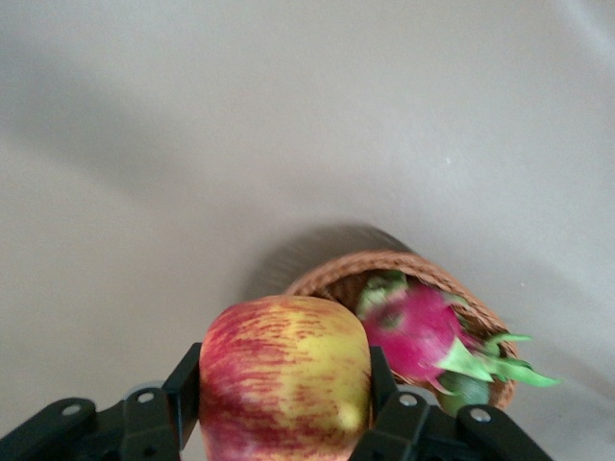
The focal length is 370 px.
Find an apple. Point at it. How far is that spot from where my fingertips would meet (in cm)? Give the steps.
Where the fingertips would meet: at (287, 375), depth ≈ 16.4 cm
Apple: at (284, 365), depth ≈ 11.4 cm
Forward = object depth - fingertip depth = 11.4 - 16.4 = -5.0 cm
Right of the fingertips ≈ 0.2 cm
Down from the fingertips ≈ -2.2 cm
Straight-line distance = √(forward² + right² + down²) = √((-5.0)² + 0.2² + (-2.2)²) = 5.5 cm
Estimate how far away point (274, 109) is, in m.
0.375
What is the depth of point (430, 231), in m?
0.448
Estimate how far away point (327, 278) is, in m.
0.376
